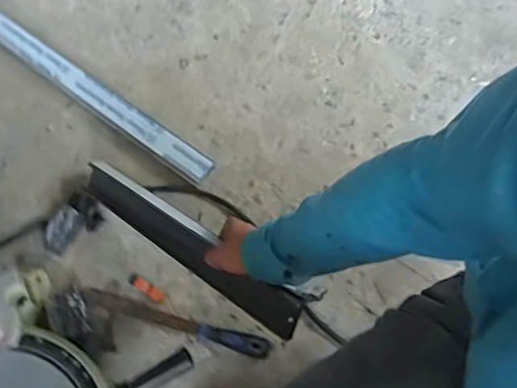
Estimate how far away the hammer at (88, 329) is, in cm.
77.7
